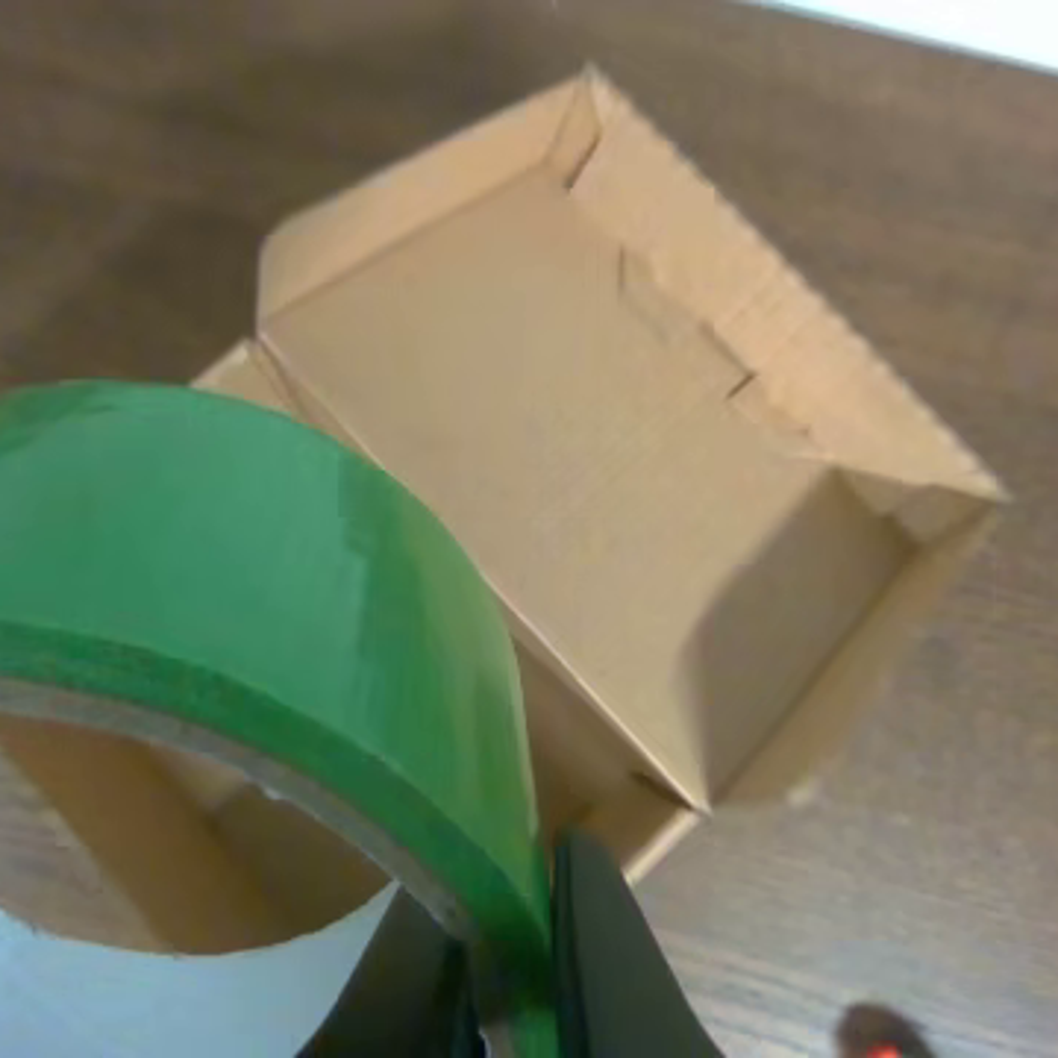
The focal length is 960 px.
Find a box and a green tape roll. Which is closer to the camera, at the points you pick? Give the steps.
Box: at (548, 336), depth ~ 32.1 cm
Green tape roll: at (124, 559), depth ~ 7.4 cm
Comparison: 7.4 < 32.1
Closer: green tape roll
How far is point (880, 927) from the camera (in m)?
0.36
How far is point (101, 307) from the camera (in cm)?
39.1
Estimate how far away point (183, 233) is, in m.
0.40
